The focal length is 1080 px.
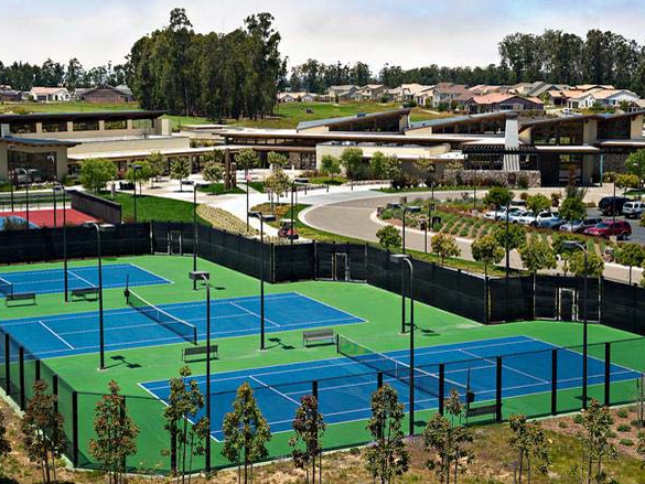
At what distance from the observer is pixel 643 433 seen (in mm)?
28144

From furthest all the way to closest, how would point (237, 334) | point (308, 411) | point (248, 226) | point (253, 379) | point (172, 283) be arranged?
1. point (248, 226)
2. point (172, 283)
3. point (237, 334)
4. point (253, 379)
5. point (308, 411)

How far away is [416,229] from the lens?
71.0 m

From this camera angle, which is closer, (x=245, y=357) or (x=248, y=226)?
(x=245, y=357)

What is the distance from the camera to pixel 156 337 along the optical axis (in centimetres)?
4326

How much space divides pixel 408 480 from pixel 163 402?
923cm

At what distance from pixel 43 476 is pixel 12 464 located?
1342 mm

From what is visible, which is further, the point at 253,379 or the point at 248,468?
the point at 253,379

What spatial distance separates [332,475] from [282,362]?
12466 millimetres

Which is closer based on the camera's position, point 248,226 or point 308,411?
point 308,411

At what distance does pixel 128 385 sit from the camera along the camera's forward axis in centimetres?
3639

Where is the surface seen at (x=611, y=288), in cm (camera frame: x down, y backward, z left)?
(183, -4282, -1143)

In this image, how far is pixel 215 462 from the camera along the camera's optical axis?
28.2 metres

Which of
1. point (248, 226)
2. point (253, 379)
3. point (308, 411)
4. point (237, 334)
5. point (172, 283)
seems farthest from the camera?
point (248, 226)

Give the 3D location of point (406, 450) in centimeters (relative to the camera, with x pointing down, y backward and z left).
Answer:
(542, -2820, -218)

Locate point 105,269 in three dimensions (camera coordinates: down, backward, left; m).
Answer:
(1.52, -59.55, 11.94)

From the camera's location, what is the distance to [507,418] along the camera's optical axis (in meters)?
31.8

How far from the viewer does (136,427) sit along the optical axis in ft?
86.9

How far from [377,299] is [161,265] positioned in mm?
15397

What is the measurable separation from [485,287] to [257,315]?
33.2 ft

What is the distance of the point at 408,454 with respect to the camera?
1033 inches

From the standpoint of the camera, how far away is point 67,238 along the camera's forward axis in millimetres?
62232

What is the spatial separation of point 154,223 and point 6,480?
128 ft
